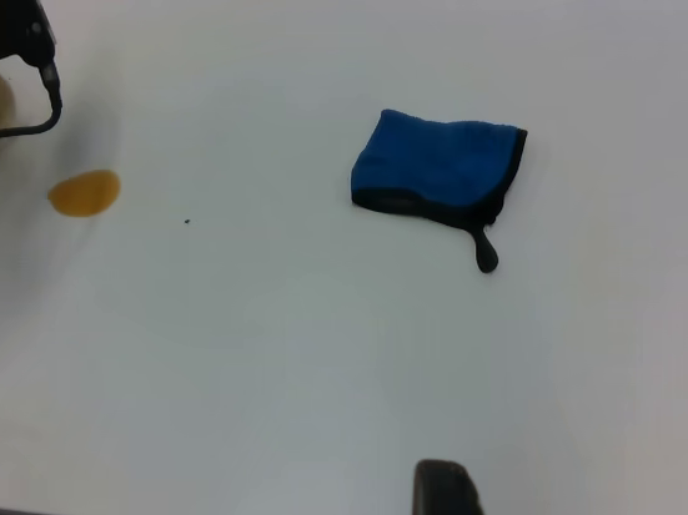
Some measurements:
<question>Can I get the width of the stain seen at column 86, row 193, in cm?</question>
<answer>5.6 cm</answer>
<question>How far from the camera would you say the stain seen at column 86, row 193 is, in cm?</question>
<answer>62.5 cm</answer>
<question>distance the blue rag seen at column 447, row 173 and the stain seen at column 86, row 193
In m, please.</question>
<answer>0.291 m</answer>
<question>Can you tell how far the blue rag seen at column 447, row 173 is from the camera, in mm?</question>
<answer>593 mm</answer>
